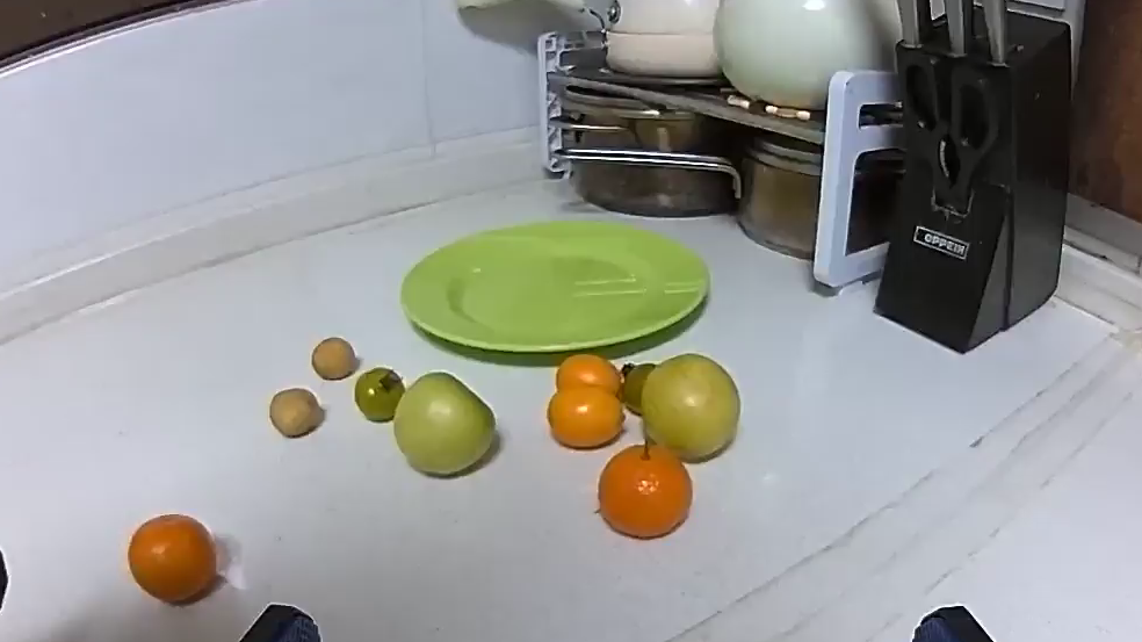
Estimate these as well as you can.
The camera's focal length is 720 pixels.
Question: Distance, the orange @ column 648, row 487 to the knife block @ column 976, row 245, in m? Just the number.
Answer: 0.286

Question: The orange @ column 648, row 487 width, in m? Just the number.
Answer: 0.040

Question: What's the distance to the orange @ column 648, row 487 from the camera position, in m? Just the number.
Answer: 0.302

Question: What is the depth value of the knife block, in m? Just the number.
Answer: 0.419

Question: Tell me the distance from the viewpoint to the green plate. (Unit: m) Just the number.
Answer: 0.530

